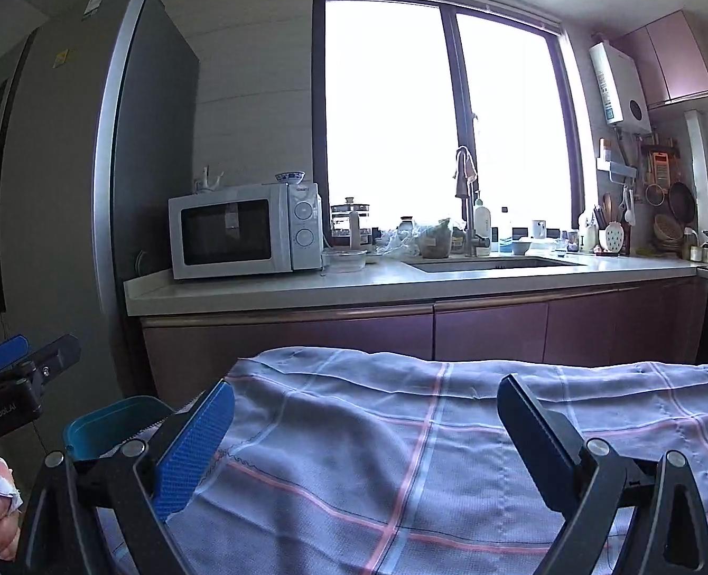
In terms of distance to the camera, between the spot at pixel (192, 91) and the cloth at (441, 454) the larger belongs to the spot at pixel (192, 91).
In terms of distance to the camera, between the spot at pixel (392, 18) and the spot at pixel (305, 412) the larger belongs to the spot at pixel (392, 18).
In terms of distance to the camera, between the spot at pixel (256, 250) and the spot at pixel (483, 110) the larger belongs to the spot at pixel (483, 110).
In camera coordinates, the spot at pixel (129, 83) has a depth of 58.5cm.
